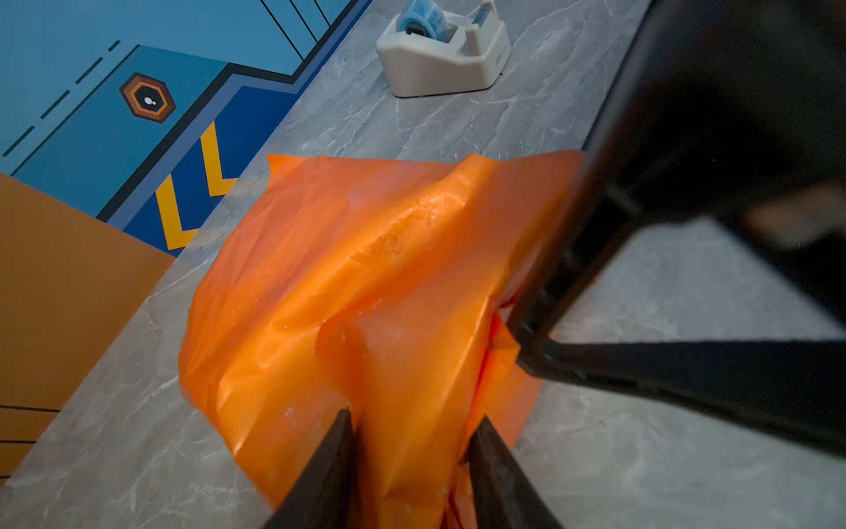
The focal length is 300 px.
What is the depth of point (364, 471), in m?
0.081
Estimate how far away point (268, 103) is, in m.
0.430
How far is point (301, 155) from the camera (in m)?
0.353
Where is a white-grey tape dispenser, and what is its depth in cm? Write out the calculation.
Pixel: (444, 52)
Opposite edges: (377, 51), (508, 40)
Size in pixels = sqrt((508 - 377)**2 + (51 - 40)**2) = 131 px
Real size ~ 11.9 cm
Depth = focal length * real size / size in pixels = 300 * 11.9 / 131 = 27.3 cm
